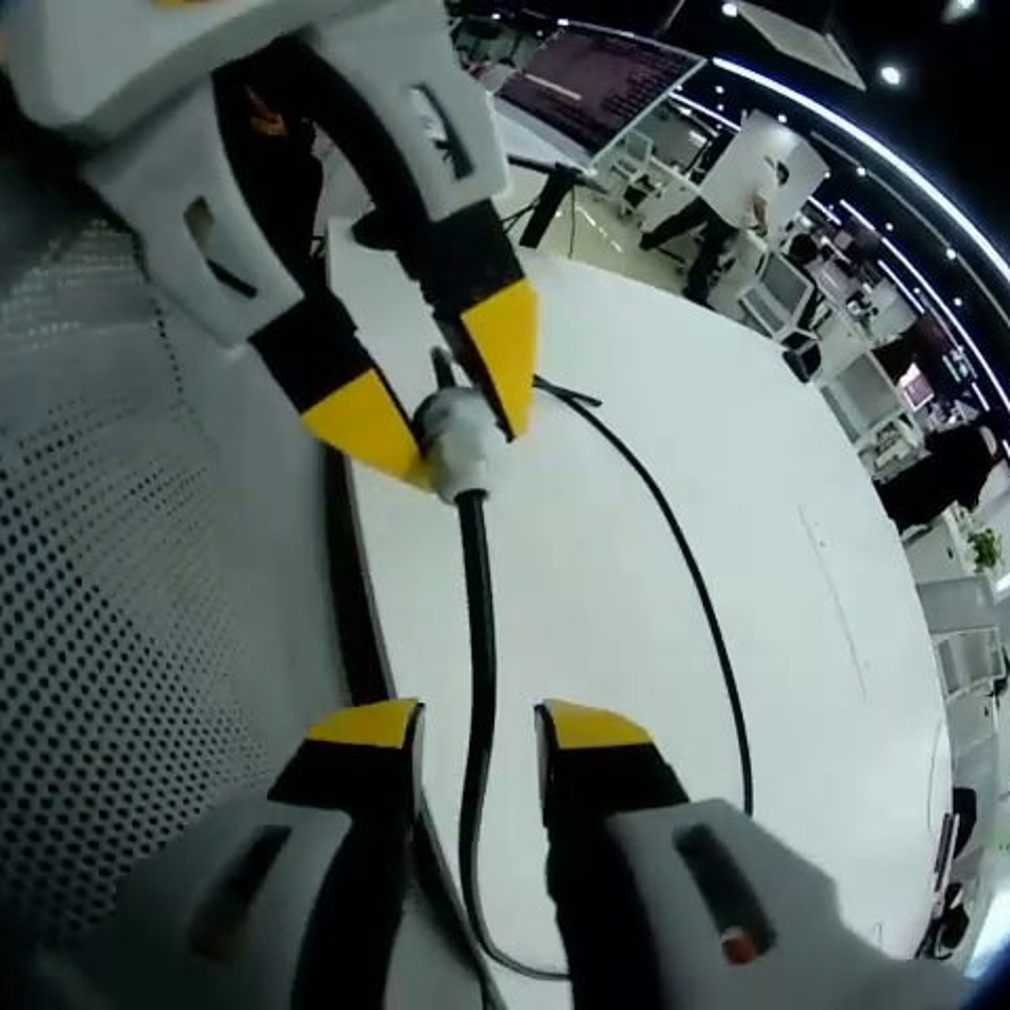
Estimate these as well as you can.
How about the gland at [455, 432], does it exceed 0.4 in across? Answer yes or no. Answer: Yes.
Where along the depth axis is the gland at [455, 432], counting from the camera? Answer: Roughly 4.5 in.
